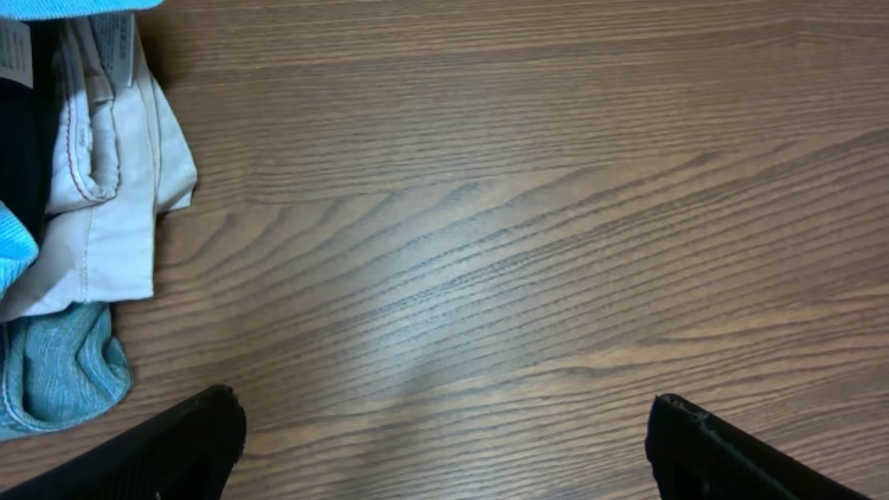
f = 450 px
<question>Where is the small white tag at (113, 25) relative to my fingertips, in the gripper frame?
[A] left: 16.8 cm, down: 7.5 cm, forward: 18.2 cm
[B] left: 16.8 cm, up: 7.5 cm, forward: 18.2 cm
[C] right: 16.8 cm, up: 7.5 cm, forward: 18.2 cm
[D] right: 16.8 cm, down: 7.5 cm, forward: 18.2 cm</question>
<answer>B</answer>
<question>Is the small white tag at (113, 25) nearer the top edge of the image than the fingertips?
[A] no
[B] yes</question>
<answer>B</answer>
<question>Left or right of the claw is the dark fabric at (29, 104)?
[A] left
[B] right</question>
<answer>A</answer>
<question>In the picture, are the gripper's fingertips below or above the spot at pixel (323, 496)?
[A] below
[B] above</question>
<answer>B</answer>
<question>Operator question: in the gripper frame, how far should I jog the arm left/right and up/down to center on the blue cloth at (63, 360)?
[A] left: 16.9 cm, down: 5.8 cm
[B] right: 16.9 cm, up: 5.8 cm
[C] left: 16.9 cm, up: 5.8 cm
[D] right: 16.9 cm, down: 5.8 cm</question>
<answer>A</answer>
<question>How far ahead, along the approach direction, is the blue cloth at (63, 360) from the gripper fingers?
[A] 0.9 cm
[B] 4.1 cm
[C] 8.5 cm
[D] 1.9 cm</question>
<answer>C</answer>
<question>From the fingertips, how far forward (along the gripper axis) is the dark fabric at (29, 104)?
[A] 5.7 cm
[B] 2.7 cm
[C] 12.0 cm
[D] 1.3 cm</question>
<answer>C</answer>
